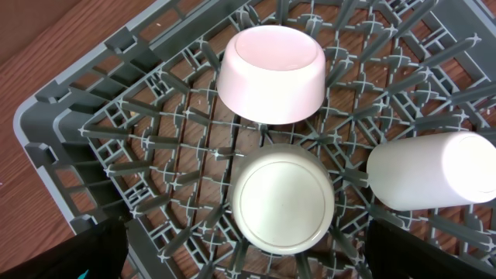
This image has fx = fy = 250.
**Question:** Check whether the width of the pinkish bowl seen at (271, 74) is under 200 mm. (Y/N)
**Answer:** Y

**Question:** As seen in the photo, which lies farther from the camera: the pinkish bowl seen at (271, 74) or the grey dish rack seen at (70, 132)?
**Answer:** The grey dish rack

